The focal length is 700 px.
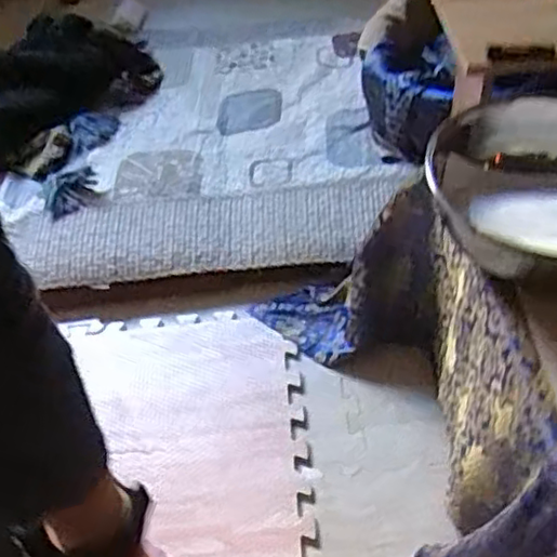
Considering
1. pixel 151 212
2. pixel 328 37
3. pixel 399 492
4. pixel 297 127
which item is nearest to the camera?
pixel 399 492

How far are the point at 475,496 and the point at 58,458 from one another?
1.745ft

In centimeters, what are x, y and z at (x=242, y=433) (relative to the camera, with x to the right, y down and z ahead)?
(-4.8, 21.2, 94.5)

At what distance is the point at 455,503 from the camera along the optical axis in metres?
0.814

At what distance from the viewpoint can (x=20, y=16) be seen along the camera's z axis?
5.788ft

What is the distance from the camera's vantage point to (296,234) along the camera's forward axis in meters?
1.131

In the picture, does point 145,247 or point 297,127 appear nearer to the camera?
point 145,247

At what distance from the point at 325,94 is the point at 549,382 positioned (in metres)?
0.884

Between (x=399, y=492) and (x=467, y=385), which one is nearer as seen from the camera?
(x=467, y=385)

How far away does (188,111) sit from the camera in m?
1.366

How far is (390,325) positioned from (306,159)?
33.8cm

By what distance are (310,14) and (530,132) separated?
99.9 cm

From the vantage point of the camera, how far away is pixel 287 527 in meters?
0.861

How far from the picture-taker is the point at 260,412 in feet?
3.171

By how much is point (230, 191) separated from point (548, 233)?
25.59 inches

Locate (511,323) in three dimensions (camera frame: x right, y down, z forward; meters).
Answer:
(0.227, 0.044, 0.664)

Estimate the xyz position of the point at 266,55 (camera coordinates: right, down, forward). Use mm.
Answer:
(-21, -441, 1431)

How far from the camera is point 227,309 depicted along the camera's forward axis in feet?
3.568

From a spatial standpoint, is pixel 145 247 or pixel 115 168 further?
pixel 115 168

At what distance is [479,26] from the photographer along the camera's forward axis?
0.904m

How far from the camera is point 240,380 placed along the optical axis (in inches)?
39.53

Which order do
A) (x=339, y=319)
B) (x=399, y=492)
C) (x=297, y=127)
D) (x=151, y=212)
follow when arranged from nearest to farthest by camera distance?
(x=399, y=492) → (x=339, y=319) → (x=151, y=212) → (x=297, y=127)

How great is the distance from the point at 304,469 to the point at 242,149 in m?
0.615
